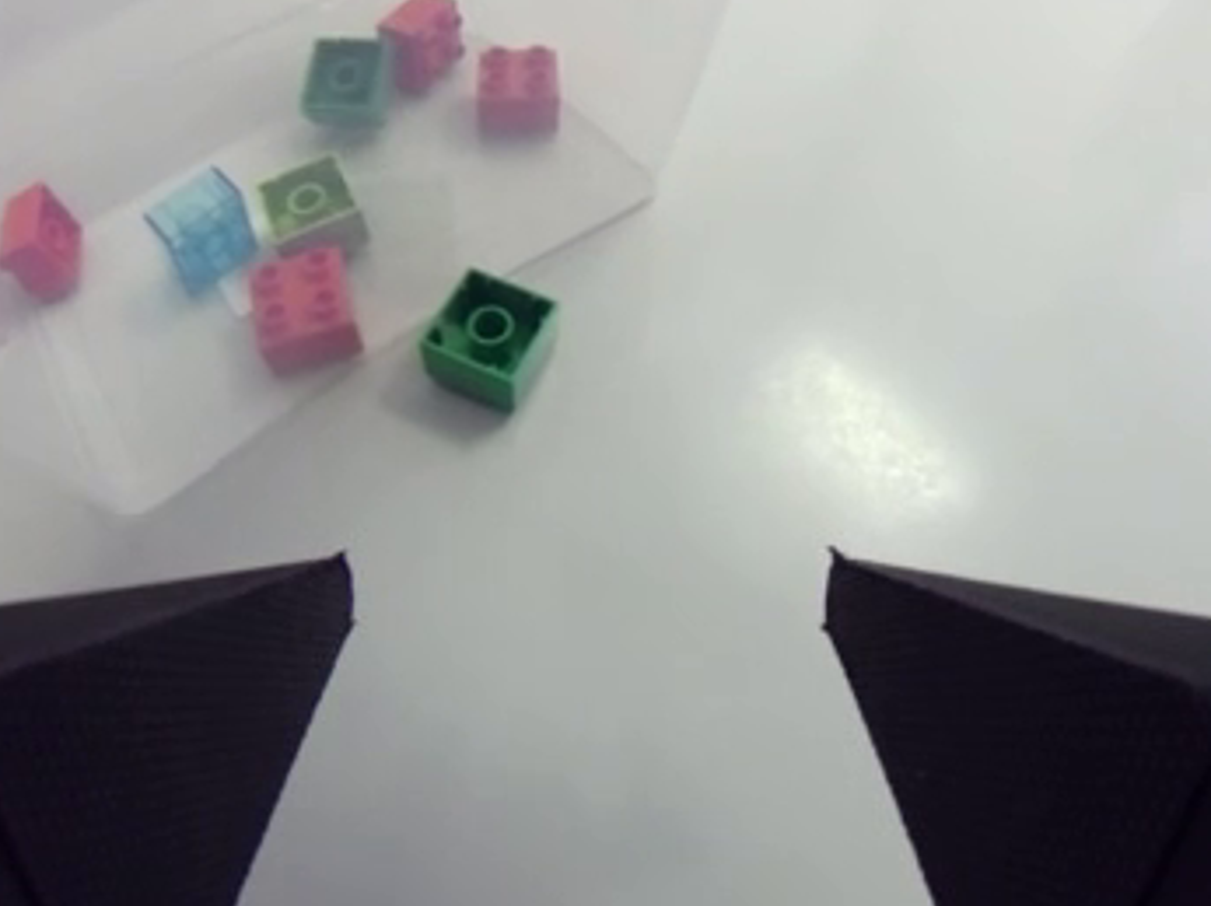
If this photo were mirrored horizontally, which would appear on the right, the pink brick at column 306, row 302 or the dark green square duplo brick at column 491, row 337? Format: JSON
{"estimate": "the pink brick"}

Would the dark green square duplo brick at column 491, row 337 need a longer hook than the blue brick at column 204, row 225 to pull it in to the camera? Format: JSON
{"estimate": "yes"}

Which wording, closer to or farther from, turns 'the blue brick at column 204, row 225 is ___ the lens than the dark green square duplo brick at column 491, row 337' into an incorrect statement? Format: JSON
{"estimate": "farther from"}

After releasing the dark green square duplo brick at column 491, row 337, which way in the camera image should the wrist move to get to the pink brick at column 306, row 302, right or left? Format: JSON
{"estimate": "left"}

